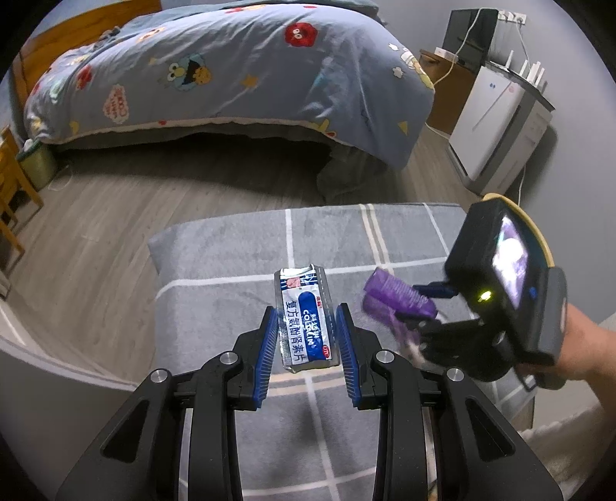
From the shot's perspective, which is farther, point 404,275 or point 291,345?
point 404,275

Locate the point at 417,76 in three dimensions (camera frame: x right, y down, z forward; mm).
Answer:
(256, -418, 396)

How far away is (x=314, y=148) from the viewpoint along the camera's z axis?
2.759 ft

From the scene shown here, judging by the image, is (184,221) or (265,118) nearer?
(265,118)

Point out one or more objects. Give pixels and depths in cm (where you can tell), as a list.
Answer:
- white appliance (497, 127)
- blue quilt (231, 69): 44.0 cm

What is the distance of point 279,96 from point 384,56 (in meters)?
0.273

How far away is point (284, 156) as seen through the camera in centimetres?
79.0

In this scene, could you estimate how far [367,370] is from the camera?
73mm

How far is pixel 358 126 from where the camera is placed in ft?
1.610

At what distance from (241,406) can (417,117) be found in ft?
2.042

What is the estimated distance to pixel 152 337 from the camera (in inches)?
16.16

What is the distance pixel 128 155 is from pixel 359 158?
940 mm

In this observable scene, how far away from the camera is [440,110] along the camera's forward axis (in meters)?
1.115

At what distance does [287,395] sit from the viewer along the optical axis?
20.6cm

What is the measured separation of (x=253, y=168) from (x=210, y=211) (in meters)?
0.224

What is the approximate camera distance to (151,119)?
0.544 meters

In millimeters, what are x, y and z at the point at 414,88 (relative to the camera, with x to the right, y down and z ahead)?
(247, -386, 413)

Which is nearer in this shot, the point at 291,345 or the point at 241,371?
the point at 241,371
